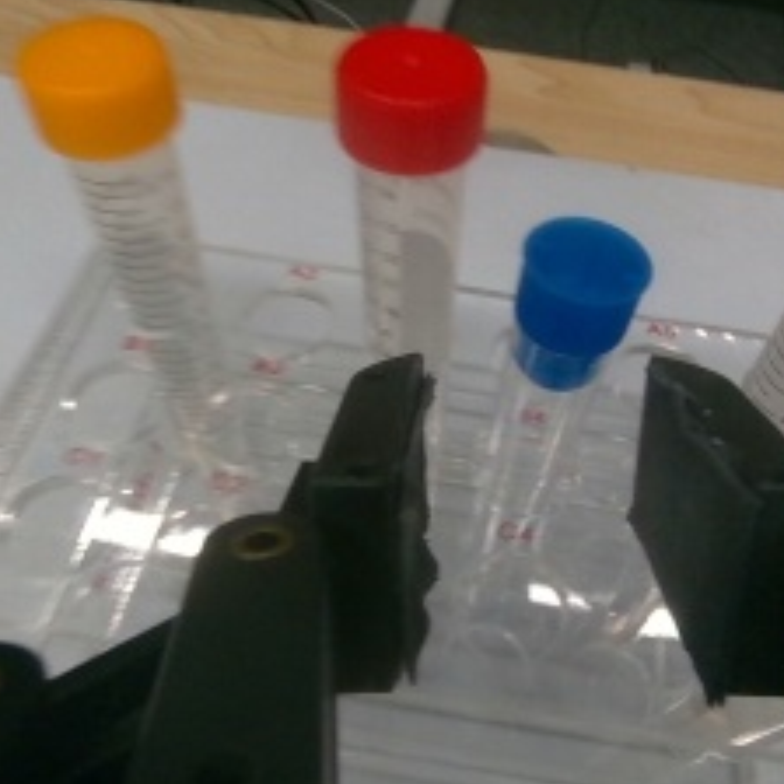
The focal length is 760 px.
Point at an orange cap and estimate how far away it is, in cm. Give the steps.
Location: (96, 75)
Edge pixels: (34, 106), (169, 68)
Size in pixels = sqrt((169 - 34)^2 + (106 - 68)^2) = 140 px
True size: about 1.9 cm
Depth = focal length * true size / size in pixels = 760 * 1.9 / 140 = 10.3 cm
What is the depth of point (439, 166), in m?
0.103
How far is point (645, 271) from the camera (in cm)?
9.5
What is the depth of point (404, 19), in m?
1.473
